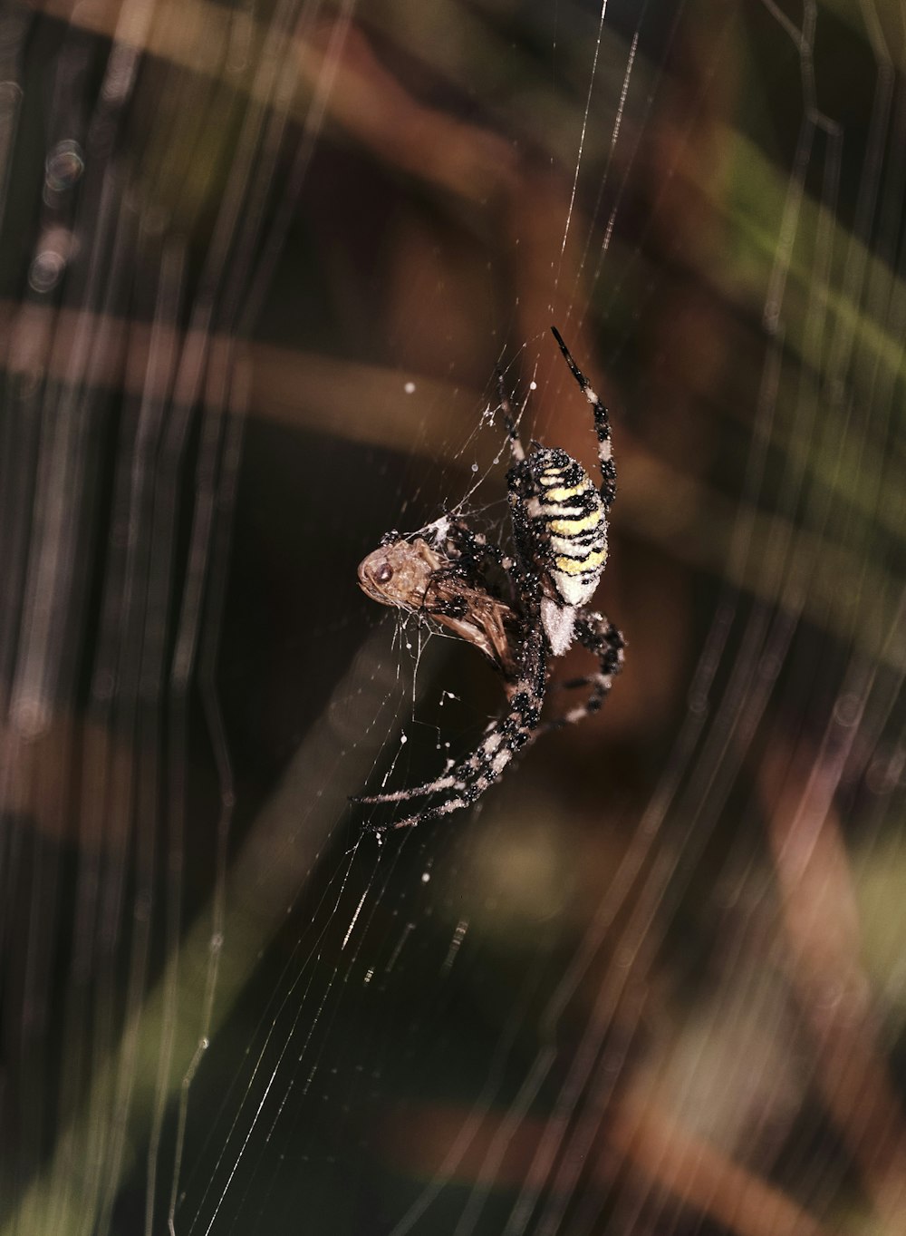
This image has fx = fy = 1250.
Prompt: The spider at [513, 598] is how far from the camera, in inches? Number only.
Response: 4

